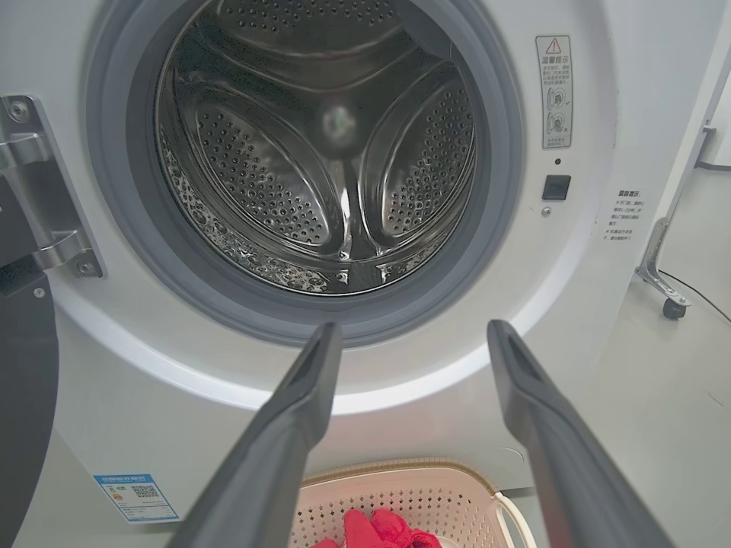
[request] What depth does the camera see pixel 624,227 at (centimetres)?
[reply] 30.2 cm.
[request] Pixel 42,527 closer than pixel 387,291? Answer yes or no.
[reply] No.
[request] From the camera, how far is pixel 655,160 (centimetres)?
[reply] 27.4 cm.
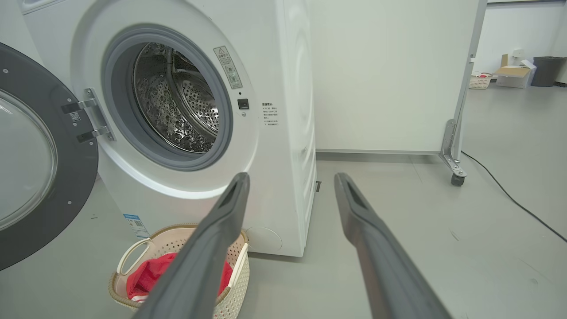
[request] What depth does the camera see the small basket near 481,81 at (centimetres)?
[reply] 263.7 cm.
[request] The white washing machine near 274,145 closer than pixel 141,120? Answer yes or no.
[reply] Yes.
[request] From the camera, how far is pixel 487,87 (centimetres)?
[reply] 256.5 cm.
